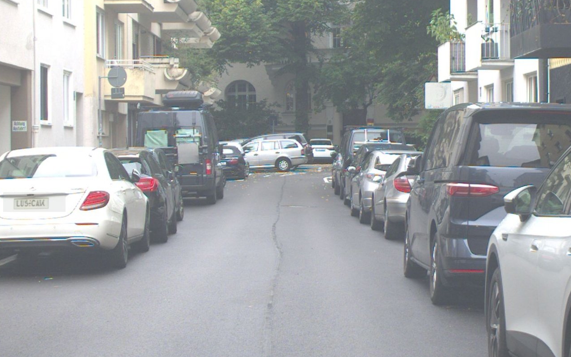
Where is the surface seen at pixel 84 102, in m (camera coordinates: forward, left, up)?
(41.93, 5.49, 2.05)

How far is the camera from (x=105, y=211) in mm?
17714

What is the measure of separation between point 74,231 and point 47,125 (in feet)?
62.3

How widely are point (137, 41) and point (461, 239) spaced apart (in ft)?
127

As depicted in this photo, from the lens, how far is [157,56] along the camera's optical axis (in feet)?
182

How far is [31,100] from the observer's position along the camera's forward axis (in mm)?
35770

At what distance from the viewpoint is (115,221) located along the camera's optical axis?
695 inches

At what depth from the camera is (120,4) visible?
152 feet

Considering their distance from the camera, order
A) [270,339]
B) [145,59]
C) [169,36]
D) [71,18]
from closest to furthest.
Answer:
[270,339] → [71,18] → [145,59] → [169,36]

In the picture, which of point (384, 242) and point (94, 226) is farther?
point (384, 242)

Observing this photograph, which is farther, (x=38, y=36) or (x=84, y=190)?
(x=38, y=36)

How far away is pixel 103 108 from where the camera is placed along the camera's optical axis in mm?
44043

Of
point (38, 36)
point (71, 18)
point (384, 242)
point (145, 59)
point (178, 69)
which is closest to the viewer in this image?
point (384, 242)

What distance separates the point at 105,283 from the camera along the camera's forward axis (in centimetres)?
1707

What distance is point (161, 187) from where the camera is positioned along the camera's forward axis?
23.0 metres

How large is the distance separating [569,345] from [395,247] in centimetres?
1612

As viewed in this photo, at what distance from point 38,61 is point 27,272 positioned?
55.8 ft

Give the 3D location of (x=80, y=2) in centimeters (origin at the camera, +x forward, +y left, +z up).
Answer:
(4132, 550, 468)

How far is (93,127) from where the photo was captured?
4371cm

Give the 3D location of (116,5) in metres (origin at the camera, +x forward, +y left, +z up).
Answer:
(46.03, 5.05, 5.14)

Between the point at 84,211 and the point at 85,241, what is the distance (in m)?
0.34

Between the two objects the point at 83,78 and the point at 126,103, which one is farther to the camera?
the point at 126,103

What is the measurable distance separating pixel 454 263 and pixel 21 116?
23.4 metres
